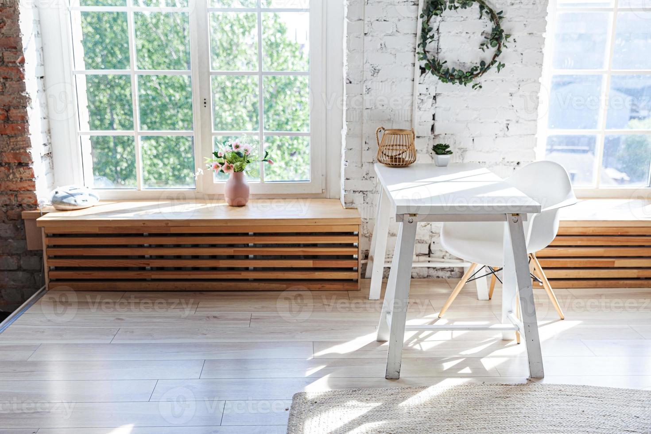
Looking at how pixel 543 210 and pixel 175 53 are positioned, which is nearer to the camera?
pixel 543 210

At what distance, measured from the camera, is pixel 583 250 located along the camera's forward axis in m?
3.36

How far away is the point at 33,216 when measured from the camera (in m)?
3.36

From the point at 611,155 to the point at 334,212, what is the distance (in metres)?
1.81

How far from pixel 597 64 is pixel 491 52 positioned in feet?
2.64

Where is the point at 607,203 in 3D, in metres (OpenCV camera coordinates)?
(1.73, -0.09, 3.62)

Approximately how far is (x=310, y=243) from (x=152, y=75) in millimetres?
1398

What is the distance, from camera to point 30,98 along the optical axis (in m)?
3.31

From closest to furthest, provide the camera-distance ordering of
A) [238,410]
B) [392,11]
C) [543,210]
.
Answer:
[238,410] < [543,210] < [392,11]

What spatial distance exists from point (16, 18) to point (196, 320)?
1.89 metres

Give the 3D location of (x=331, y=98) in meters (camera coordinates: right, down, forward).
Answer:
(0.04, -0.73, 3.61)

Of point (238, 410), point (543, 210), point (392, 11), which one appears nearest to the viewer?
point (238, 410)

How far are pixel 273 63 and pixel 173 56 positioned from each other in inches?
23.5

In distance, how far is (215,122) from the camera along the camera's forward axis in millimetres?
3637

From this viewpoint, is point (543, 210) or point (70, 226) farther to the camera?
point (70, 226)

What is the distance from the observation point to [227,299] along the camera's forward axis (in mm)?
3271

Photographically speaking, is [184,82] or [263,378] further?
[184,82]

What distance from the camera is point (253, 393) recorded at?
2.31 metres

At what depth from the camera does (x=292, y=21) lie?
11.6 ft

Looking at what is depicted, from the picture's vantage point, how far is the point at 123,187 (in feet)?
12.2

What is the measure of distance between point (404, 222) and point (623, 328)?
4.66ft

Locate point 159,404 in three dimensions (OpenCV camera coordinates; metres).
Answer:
(-0.63, 0.71, 2.23)

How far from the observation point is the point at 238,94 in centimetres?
359
